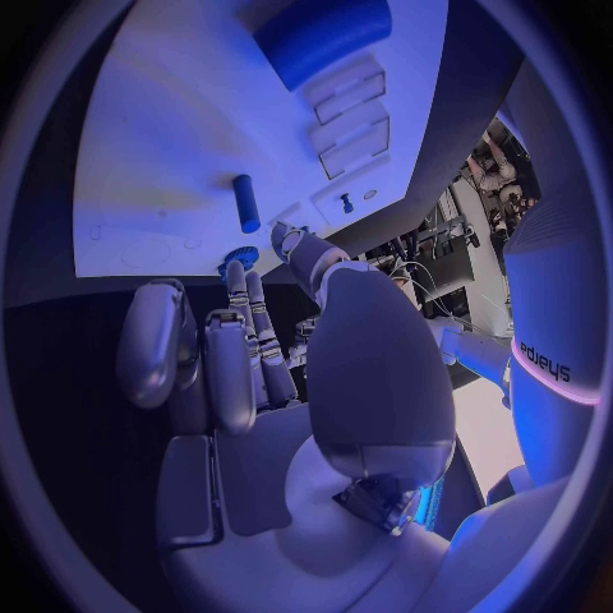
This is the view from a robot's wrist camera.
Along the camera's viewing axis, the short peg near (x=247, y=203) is 12.2 centimetres out.
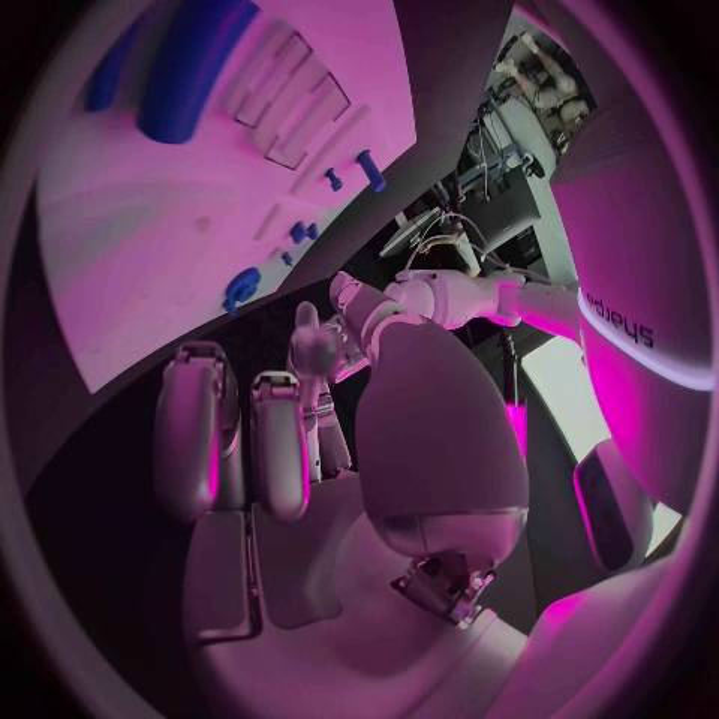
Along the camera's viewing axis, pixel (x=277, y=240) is 25.5 centimetres out.
